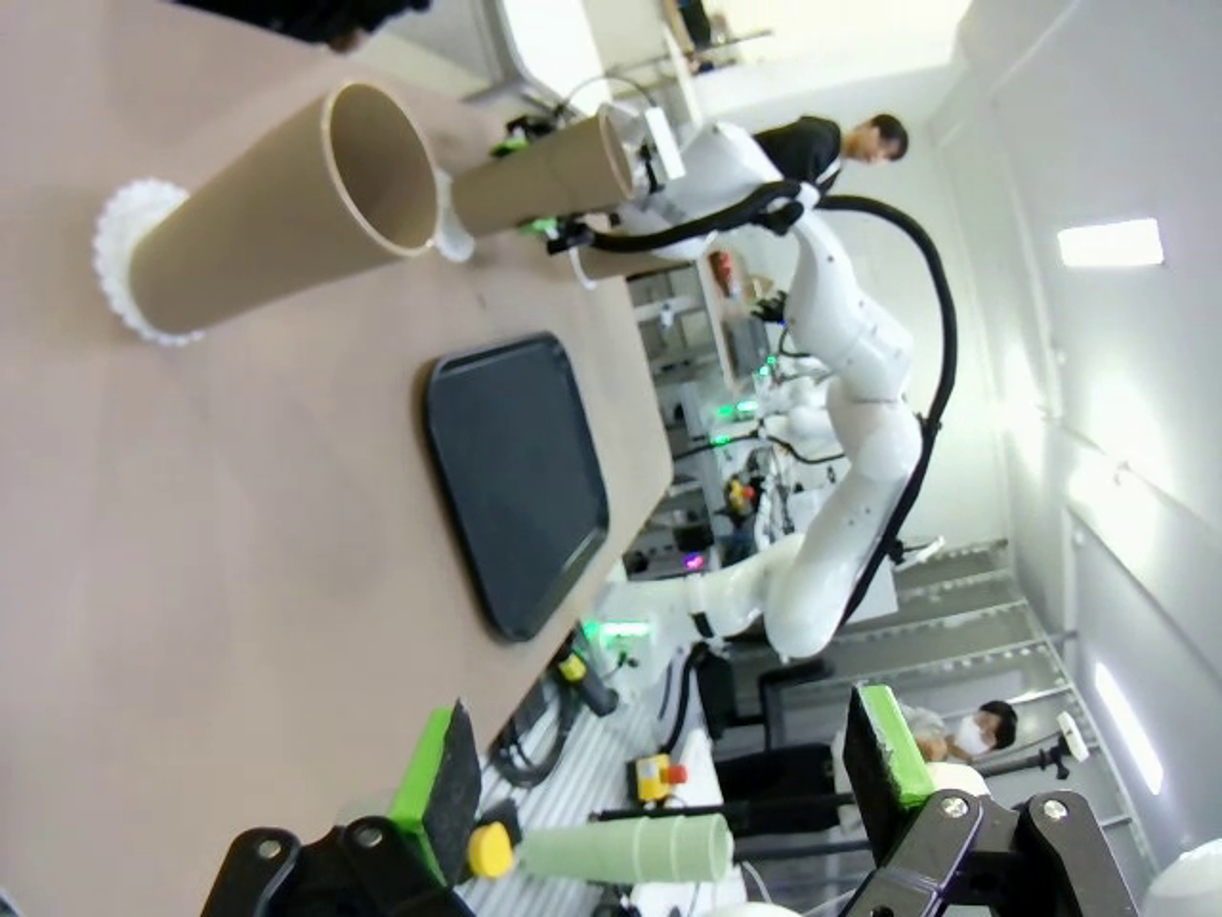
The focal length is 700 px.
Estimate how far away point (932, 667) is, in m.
4.522
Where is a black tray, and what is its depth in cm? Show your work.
Position in the image: (516, 457)
Edges: (485, 350), (557, 608)
Span in pixels = √((557 − 485)² + (608 − 350)²) = 268 px
Real span ≈ 26.4 cm
Distance from the camera = focal length × real span / span in pixels = 700 × 26.4 / 268 = 69.0 cm
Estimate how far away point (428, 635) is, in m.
0.500
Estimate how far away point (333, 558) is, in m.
0.422
